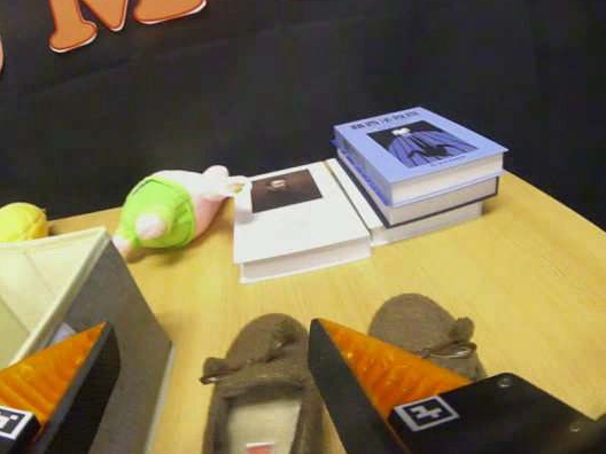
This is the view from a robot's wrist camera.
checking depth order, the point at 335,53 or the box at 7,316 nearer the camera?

The box at 7,316.

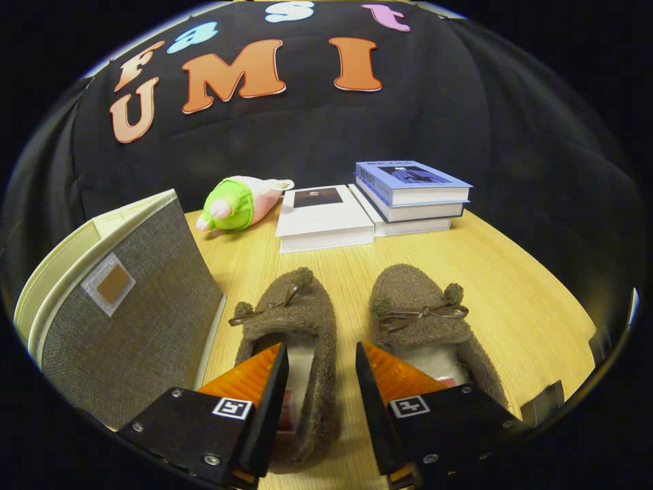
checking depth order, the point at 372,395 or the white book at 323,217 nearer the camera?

The point at 372,395.

